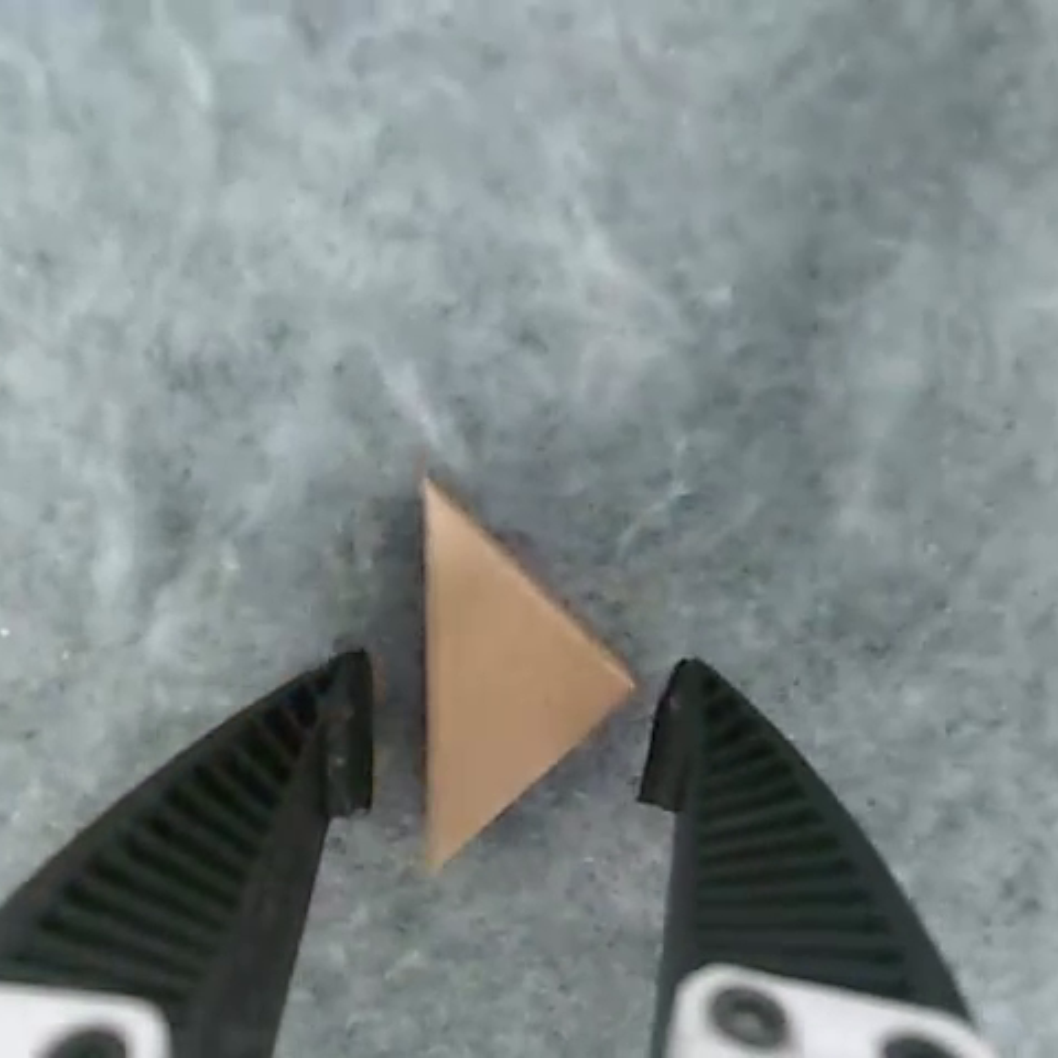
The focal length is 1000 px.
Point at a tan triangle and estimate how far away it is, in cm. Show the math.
Location: (521, 684)
Opposite edges: (426, 673), (626, 670)
Apparent span = √((626 - 426)² + (673 - 670)²) = 200 px
Actual span ≈ 2.4 cm
Distance = focal length × actual span / apparent span = 1000 × 2.4 / 200 = 12.0 cm
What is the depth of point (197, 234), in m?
0.111
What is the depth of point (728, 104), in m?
0.116
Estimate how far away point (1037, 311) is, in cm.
12.7
